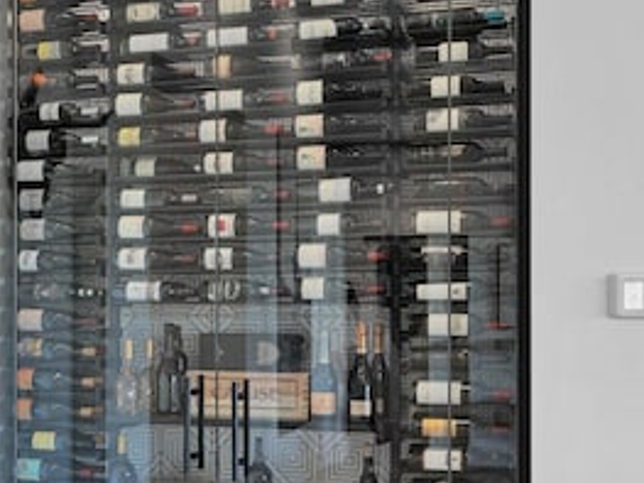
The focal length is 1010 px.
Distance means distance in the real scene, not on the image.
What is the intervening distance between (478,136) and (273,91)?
62cm

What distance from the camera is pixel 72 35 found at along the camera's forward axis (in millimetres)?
3186

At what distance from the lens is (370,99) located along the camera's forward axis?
2983 millimetres

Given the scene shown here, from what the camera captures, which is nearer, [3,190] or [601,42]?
[601,42]

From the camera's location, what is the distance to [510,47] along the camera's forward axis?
2851mm

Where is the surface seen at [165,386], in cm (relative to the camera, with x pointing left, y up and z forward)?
(48, -44, 305)

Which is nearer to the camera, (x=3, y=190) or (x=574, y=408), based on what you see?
(x=574, y=408)

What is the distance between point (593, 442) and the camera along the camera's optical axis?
2.66 metres

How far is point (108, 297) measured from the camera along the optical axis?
311 cm

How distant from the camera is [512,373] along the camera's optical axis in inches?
109

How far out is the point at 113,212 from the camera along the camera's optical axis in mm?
3127

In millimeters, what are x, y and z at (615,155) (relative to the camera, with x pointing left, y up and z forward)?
(-739, 213, 2695)

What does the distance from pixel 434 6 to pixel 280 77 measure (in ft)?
1.57

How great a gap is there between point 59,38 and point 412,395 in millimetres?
1563

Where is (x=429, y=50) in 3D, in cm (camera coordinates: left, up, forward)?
(-30, 53, 294)

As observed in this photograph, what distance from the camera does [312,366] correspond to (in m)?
2.96

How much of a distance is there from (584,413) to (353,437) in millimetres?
647

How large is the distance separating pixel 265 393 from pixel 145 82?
102 cm

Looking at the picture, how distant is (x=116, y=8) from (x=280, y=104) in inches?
24.2

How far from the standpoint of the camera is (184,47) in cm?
309
